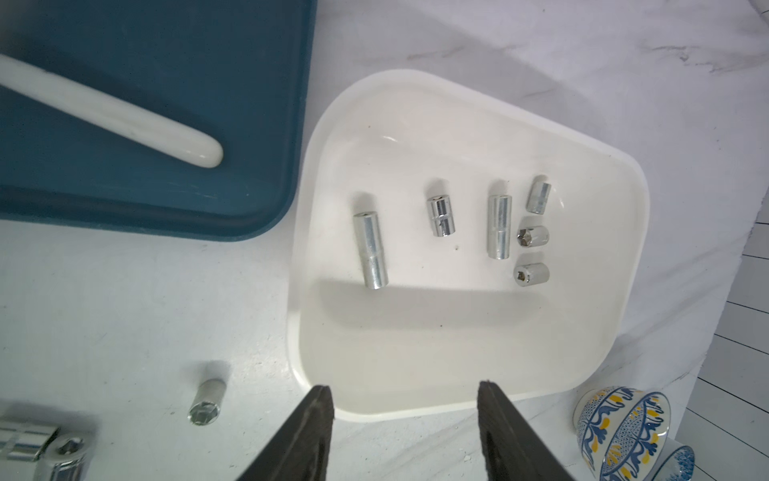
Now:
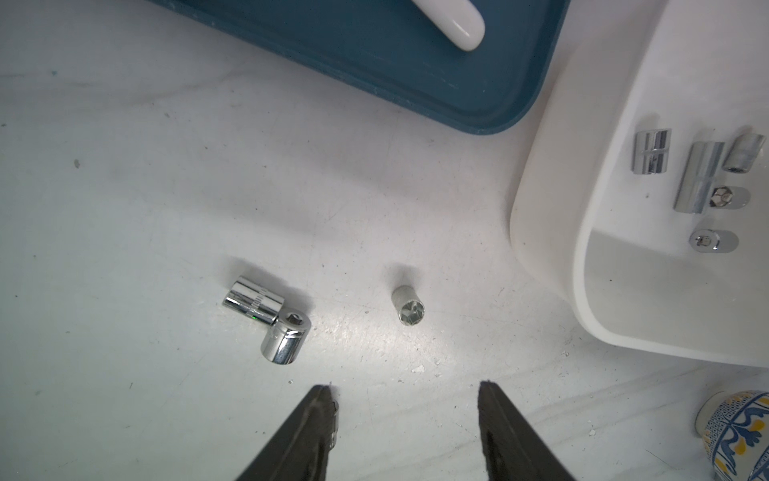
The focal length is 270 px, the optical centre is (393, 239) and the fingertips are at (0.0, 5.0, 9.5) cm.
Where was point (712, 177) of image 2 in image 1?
[506, 227]
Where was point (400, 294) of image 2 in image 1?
[201, 392]
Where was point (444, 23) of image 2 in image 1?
[169, 153]
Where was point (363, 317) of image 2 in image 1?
[169, 419]
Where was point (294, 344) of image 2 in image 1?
[73, 474]
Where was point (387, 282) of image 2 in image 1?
[189, 380]
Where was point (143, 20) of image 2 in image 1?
out of view
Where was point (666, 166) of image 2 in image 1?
[454, 228]
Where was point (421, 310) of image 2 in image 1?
[216, 407]
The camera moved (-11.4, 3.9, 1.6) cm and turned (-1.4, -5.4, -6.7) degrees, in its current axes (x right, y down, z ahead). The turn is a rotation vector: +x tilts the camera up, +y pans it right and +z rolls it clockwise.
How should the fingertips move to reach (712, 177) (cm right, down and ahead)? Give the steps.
Match in image 1: (506, 227)
Lens distortion: small
Without the rotation = (506, 227) rotated by (1.4, 5.4, 6.7) degrees = (538, 235)
Disparity in x = 538 - 712 = -174 px
Pixels from centre = 538 - 393 = 145 px
Depth = (focal length * move right - pixels from centre * move ahead) / disparity = (270 * (-11.4) - 145 * 1.6) / (-174) = (-3078 - 232) / (-174) = -3310 / (-174) = 19.0 cm
Right of the camera ~ 22.5 cm
Down from the camera ~ -4.1 cm
Offset = (right, down, depth) - fingertips = (22.5, -4.1, 19.0) - (0.0, 5.0, 9.5) = (22.5, -9.1, 9.5) cm
Between the fingers? no
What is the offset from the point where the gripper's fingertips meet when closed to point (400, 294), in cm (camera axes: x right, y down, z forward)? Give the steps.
Match in image 1: (201, 392)
Lens distortion: small
Without the rotation = (201, 392) rotated by (1.4, 5.4, 6.7) degrees = (224, 354)
Disparity in x = 224 - 400 = -176 px
Pixels from centre = 224 - 393 = -169 px
Depth = (focal length * move right - pixels from centre * move ahead) / disparity = (270 * (-11.4) - (-169) * 1.6) / (-176) = (-3078 - (-270.4)) / (-176) = -2807.6 / (-176) = 16.0 cm
Right of the camera ~ 0.4 cm
Down from the camera ~ 3.0 cm
Offset = (right, down, depth) - fingertips = (0.4, 3.0, 16.0) - (0.0, 5.0, 9.5) = (0.4, -2.0, 6.5) cm
Between the fingers? no
